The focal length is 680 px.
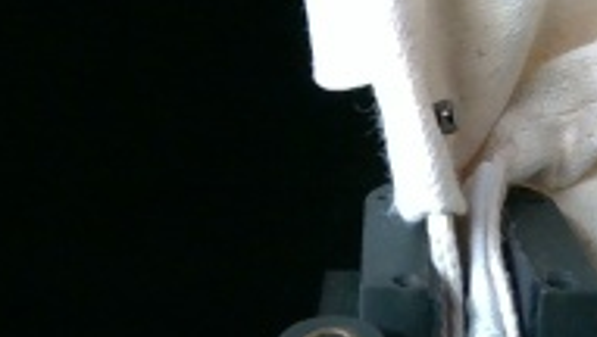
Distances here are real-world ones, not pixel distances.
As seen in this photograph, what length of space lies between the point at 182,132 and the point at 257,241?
23.1cm

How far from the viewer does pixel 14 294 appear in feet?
3.48

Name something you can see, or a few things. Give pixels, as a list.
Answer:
- cloth [479,288]

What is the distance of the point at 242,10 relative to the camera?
1126 millimetres

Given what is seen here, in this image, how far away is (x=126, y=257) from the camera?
1.12 metres

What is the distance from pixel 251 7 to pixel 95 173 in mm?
358

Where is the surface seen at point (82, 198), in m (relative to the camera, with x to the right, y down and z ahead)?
(-0.319, 0.046, 1.077)

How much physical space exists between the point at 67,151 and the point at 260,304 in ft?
1.37

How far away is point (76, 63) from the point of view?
104.1cm

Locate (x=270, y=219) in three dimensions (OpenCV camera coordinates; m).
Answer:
(-0.045, 0.091, 1.206)

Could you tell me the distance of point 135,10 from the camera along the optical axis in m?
1.06

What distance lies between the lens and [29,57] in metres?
1.01

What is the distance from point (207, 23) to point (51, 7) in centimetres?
22.2

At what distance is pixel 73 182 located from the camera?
1.07 meters

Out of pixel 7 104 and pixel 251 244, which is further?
pixel 251 244

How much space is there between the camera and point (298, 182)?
1.22 m
